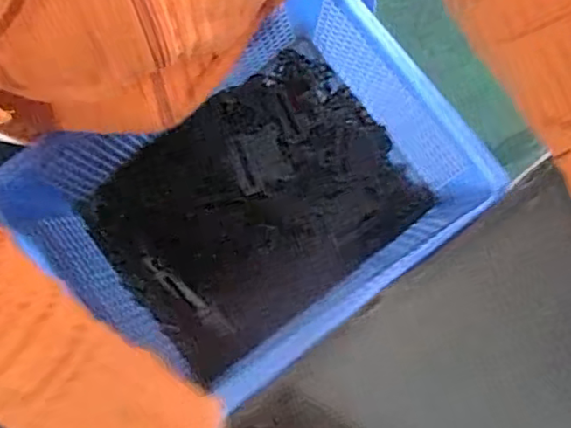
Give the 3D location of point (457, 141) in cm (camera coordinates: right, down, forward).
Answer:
(12.2, -5.1, 41.8)

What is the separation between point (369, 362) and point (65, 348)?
215 mm

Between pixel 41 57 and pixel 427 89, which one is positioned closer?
pixel 41 57

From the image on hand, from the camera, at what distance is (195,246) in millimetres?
496

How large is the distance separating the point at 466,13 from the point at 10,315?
302 millimetres

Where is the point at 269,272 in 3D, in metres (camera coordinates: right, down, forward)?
(-0.013, 0.048, 0.491)

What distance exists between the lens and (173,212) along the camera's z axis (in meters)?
0.497

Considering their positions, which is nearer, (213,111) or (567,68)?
(567,68)

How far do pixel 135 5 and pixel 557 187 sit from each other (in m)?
0.313

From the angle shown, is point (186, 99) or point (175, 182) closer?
point (186, 99)

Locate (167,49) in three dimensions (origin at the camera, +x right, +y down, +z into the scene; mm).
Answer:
(-57, -80, 288)

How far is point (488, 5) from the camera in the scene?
0.335 m

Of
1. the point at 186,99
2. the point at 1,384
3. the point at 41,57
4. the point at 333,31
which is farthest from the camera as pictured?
the point at 333,31

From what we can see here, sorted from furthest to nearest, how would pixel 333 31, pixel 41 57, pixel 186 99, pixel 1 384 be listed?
pixel 333 31 → pixel 186 99 → pixel 1 384 → pixel 41 57

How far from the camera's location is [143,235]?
1.637 ft

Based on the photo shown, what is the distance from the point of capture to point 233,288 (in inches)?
19.49

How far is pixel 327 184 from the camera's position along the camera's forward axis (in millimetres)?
493

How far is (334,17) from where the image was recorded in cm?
45.6

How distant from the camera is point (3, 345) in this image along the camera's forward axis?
12.01 inches

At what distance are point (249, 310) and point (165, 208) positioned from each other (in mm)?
108

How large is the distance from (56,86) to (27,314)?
118 mm

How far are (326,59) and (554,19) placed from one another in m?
0.225

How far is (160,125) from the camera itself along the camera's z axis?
1.292 ft
